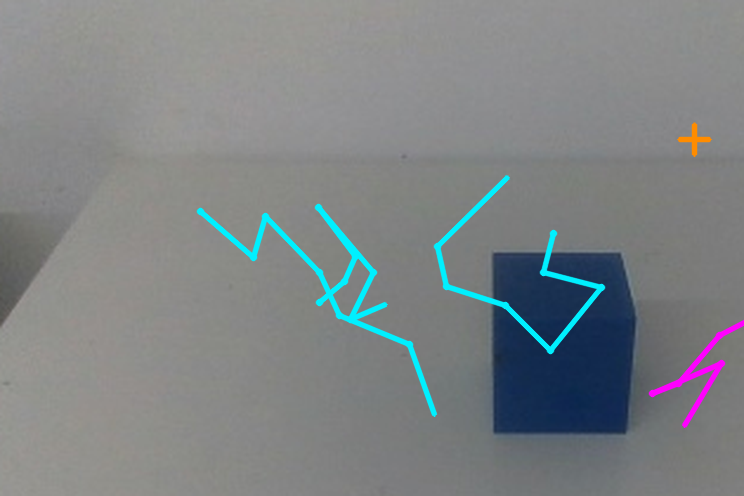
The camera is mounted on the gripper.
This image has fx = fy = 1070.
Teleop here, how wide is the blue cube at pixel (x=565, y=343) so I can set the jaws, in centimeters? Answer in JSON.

{"value_cm": 5.0}

